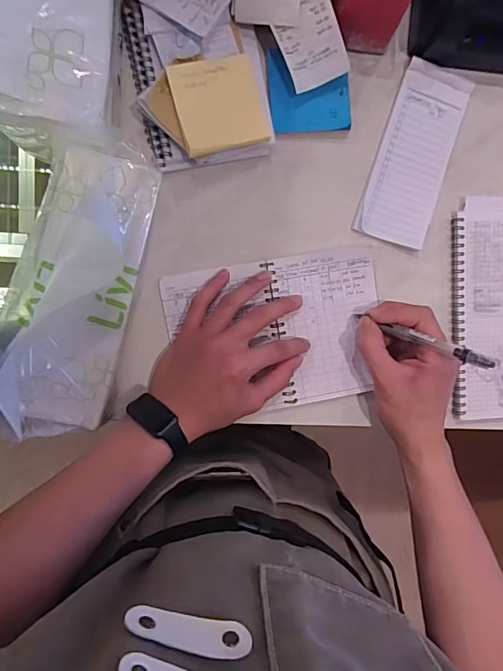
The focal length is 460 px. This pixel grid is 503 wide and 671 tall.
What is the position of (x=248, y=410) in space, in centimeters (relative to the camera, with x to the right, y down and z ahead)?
(-0.3, 6.9, 42.2)

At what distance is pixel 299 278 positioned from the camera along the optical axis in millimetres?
450

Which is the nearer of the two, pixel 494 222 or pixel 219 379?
pixel 219 379

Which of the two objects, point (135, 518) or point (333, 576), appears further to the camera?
point (135, 518)

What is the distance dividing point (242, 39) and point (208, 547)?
429 millimetres

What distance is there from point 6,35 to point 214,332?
26.0 cm

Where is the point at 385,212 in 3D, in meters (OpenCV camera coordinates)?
(0.132, -0.122, 0.455)

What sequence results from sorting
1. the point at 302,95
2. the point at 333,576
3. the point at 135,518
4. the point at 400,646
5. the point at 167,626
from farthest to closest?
1. the point at 302,95
2. the point at 135,518
3. the point at 333,576
4. the point at 400,646
5. the point at 167,626

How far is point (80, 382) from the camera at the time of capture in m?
0.39

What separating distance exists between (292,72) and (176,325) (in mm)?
254

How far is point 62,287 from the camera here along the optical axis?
1.195ft

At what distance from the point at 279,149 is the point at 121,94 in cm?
15.2

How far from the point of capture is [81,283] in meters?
0.38

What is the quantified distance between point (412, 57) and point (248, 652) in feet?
1.65

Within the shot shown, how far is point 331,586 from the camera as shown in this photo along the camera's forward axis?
0.30 m

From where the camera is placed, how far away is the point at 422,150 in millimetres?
455

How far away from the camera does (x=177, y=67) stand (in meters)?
0.39

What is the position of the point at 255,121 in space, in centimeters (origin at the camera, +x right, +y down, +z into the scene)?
(0.4, -19.1, 41.1)

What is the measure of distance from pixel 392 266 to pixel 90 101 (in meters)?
0.31

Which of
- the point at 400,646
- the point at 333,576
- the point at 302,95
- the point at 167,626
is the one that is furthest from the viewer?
the point at 302,95

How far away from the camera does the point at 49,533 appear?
0.32 metres

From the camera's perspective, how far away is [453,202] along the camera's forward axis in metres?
0.47

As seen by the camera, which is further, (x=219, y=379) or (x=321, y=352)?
(x=321, y=352)
